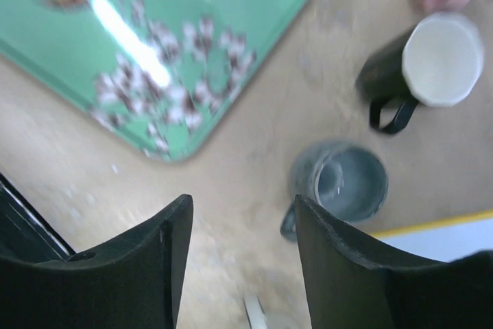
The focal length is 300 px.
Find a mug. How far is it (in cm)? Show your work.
Location: (424, 71)
Edges: (402, 34), (438, 106)
Size in pixels = √((438 − 402)² + (106 − 34)²) = 80 px
Actual size ≈ 7.6 cm
Depth = focal length × actual size / size in pixels = 300 × 7.6 / 80 = 28.5 cm
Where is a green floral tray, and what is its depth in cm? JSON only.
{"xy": [151, 61], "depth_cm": 33.9}
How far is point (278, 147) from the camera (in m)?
0.37
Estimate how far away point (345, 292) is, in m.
0.07
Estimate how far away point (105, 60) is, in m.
0.33
